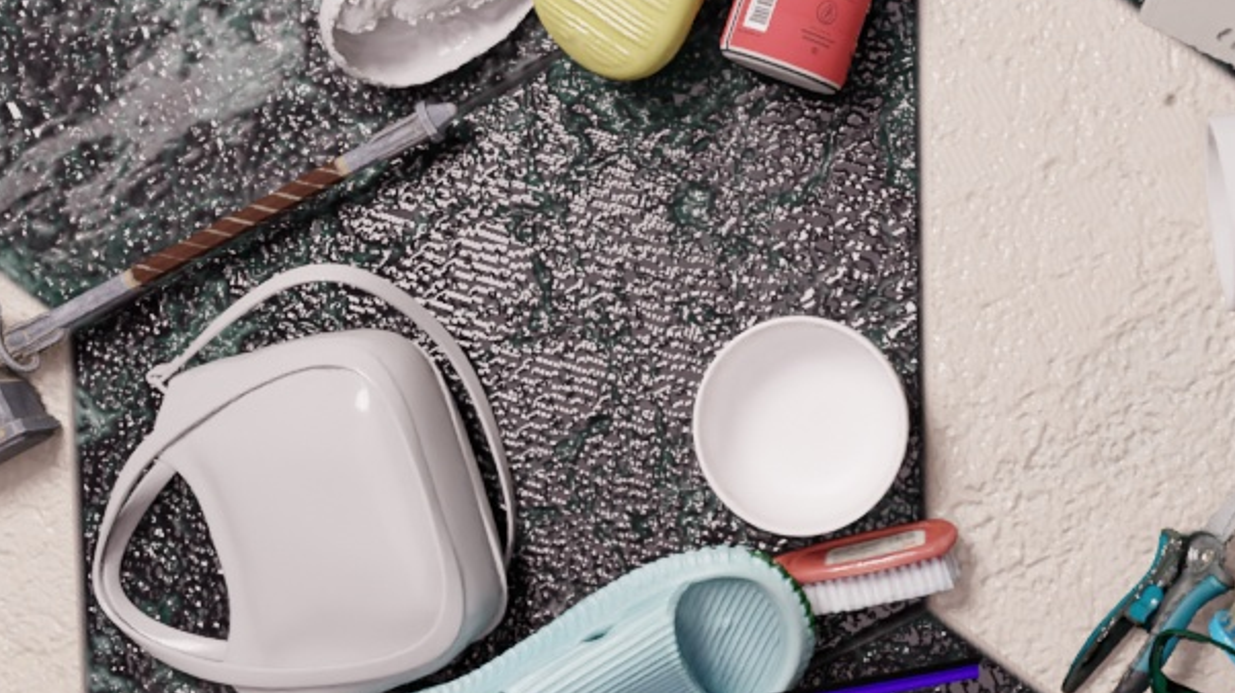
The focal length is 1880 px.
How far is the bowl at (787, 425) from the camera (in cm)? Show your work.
Edge pixels: (800, 315), (800, 537)
Real size ~ 10.8 cm
Apparent size = 537 - 315 = 222 px
Distance = focal length * real size / apparent size = 1880 * 10.8 / 222 = 91.5 cm
